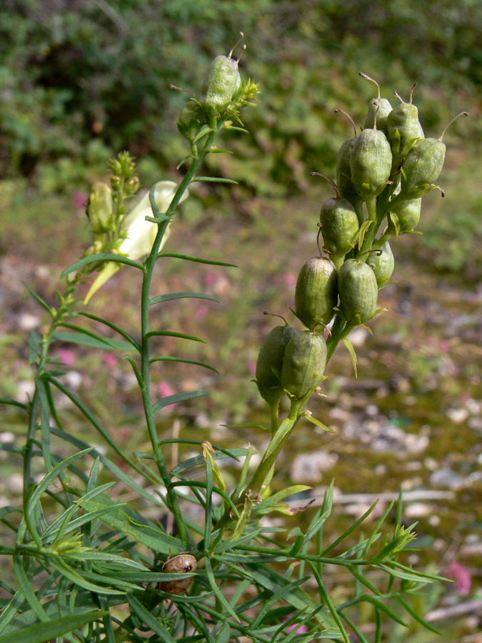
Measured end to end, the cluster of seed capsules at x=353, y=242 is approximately 4.2cm.
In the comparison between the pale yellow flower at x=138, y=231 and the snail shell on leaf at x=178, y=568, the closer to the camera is the snail shell on leaf.
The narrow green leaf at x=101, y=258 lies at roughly 10.4cm from the camera.
